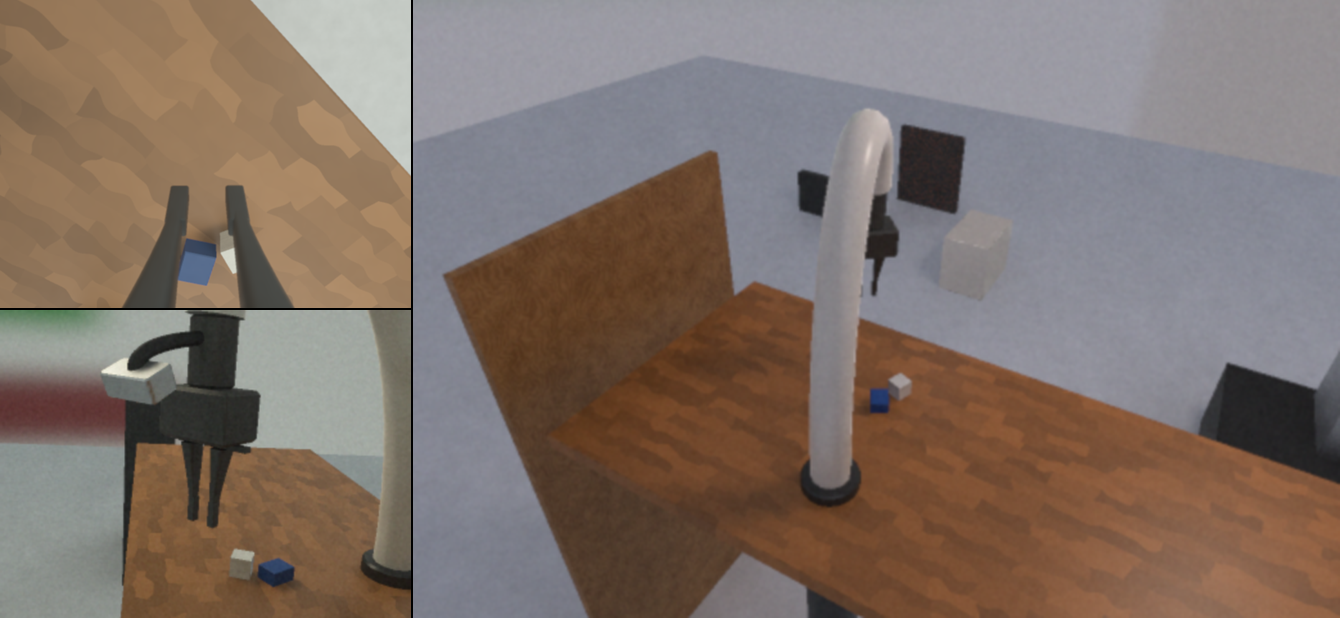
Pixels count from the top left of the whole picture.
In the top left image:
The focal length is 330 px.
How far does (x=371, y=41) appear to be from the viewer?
3.715 feet

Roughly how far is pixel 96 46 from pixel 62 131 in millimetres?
83

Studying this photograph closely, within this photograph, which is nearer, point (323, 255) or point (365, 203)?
point (365, 203)

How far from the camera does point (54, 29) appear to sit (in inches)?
9.87

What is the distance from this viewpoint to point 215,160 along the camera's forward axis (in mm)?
296

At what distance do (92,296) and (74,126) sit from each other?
20.6 cm

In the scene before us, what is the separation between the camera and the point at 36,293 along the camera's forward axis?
373 mm

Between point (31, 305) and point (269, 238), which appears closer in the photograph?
point (269, 238)

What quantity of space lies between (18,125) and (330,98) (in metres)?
0.268

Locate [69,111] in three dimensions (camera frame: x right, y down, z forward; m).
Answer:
(-0.116, -0.036, 0.279)

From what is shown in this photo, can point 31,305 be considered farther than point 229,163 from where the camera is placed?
Yes

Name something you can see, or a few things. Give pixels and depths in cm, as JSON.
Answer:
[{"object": "block", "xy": [197, 261], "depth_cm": 32.0}]

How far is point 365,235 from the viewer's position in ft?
1.075

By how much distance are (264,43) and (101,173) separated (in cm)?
18.4

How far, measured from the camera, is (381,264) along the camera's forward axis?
0.344m

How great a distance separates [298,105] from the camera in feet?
0.891

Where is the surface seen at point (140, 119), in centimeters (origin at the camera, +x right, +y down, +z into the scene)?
(-5.6, -3.0, 28.0)

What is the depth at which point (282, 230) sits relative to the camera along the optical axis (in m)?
0.327
